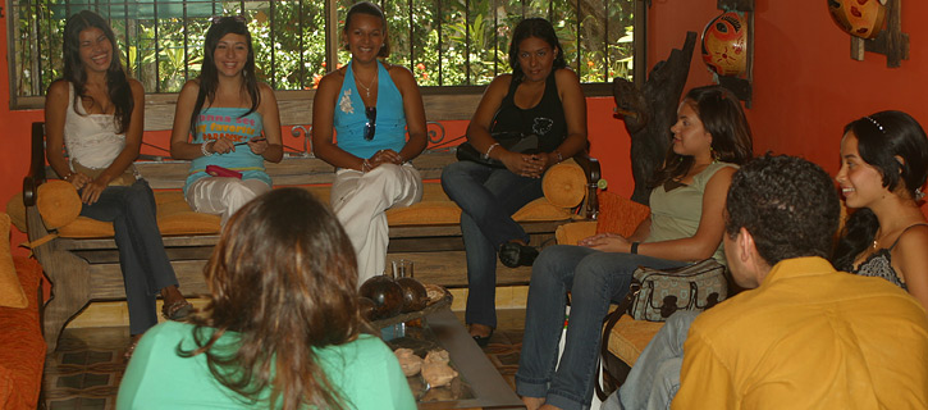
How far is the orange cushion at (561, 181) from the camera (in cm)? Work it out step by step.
Edge pixels: (570, 159), (570, 208)
Real size ≈ 20.8 cm
Size in the image = 208 - 159 = 49 px
Focal length ≈ 1050 px
Distance = focal length · real size / size in the image = 1050 · 20.8 / 49 = 445.7 cm
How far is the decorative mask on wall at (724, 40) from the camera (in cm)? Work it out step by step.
Edge pixels: (724, 11), (724, 76)
Real size ≈ 27.6 cm
Size in the image = 76 - 11 = 65 px
Distance = focal length · real size / size in the image = 1050 · 27.6 / 65 = 445.8 cm
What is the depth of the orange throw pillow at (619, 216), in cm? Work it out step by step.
Edge pixels: (598, 213), (649, 213)
Real size ≈ 19.5 cm
Size in the image = 649 - 598 = 51 px
Distance = focal length · real size / size in the image = 1050 · 19.5 / 51 = 401.5 cm
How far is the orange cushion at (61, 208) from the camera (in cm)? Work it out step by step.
Edge pixels: (56, 179), (56, 230)
Real size ≈ 20.3 cm
Size in the image = 230 - 179 = 51 px
Distance = focal length · real size / size in the image = 1050 · 20.3 / 51 = 417.9 cm
